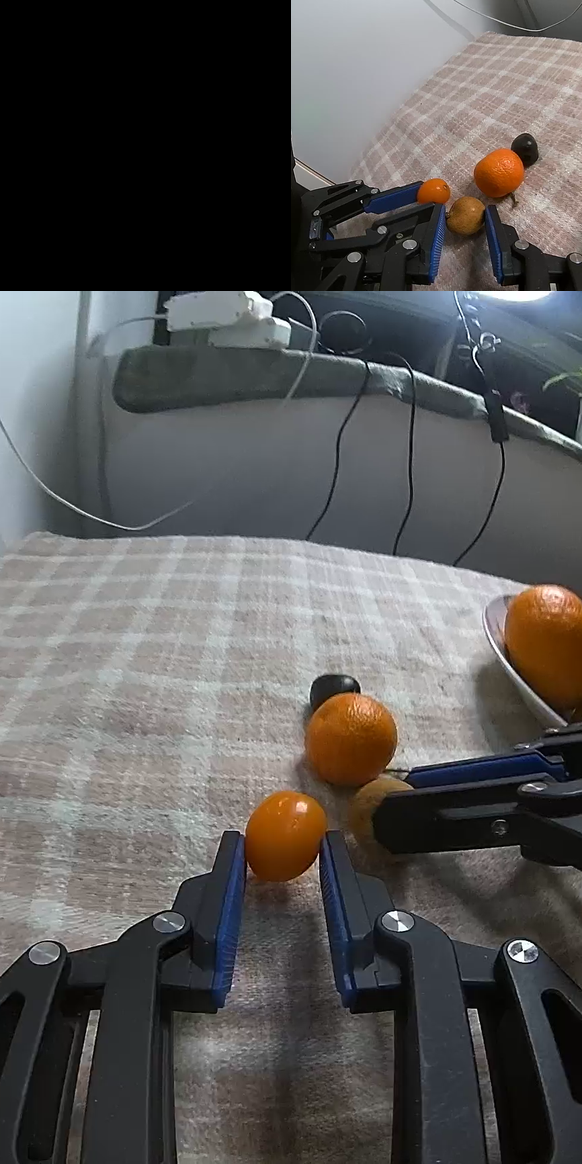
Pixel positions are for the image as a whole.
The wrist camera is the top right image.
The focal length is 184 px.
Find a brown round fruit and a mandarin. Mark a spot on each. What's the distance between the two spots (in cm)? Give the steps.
Brown round fruit: at (465, 219), depth ≈ 11.9 cm
Mandarin: at (498, 172), depth ≈ 12.1 cm
Gap in the image plane ≈ 3.9 cm
Depth gap = 12.1 - 11.9 = 0.2 cm
Straight-line distance = sqrt(gap in the image plane^2 + depth gap^2) = sqrt(3.9^2 + 0.2^2) = 3.9 cm
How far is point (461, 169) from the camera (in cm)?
17.1
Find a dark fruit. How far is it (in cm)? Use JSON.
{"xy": [525, 148], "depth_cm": 13.5}
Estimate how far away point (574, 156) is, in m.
0.126
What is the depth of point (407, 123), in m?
0.265
